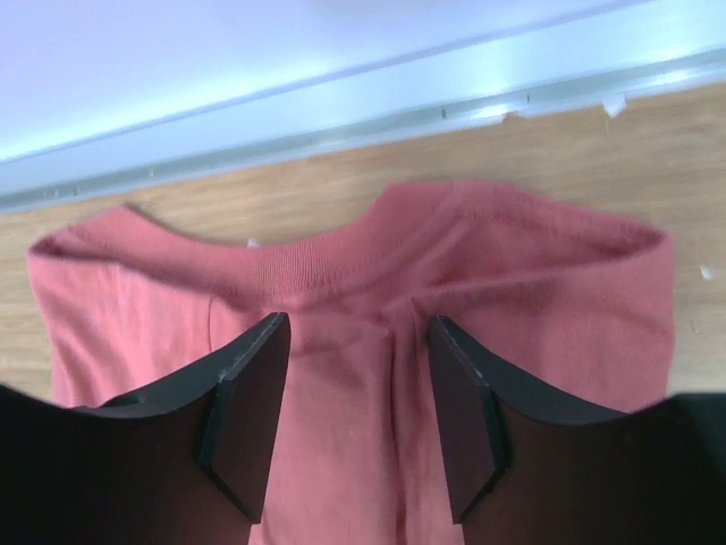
the cloth @ <560, 286> camera depth = 13 cm
lateral correction for the cloth @ <560, 286> = Right by 6 cm
